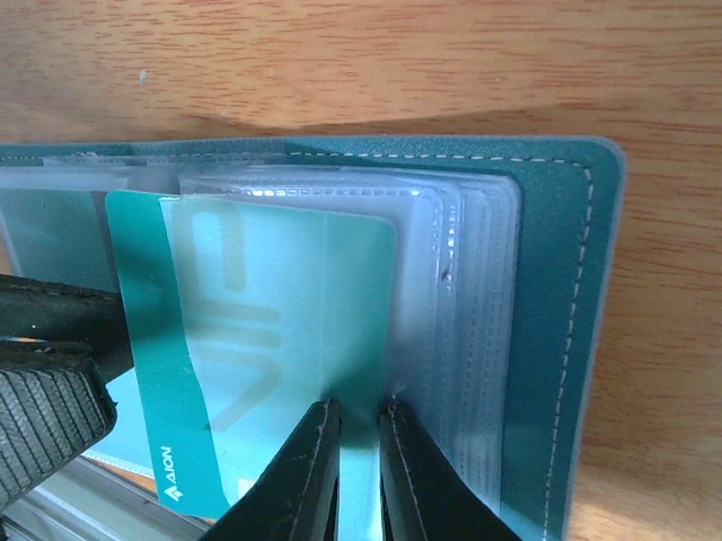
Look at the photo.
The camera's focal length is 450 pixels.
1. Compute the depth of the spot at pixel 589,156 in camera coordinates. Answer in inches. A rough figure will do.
3 inches
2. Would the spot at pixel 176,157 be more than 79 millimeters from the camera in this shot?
yes
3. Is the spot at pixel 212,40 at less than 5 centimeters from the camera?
no
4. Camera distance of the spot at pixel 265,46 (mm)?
85 millimeters
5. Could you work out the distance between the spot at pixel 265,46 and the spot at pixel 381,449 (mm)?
79 millimeters
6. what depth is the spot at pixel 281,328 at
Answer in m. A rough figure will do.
0.09 meters
